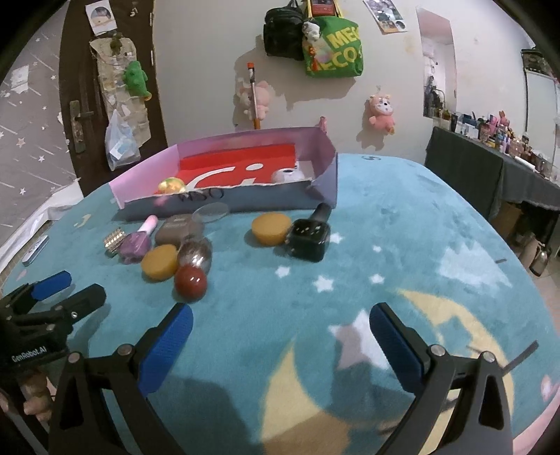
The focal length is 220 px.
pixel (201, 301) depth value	147 mm
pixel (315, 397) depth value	85 mm
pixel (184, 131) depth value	1275 mm
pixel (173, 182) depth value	285 mm
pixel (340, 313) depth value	130 mm
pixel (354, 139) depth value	1224 mm
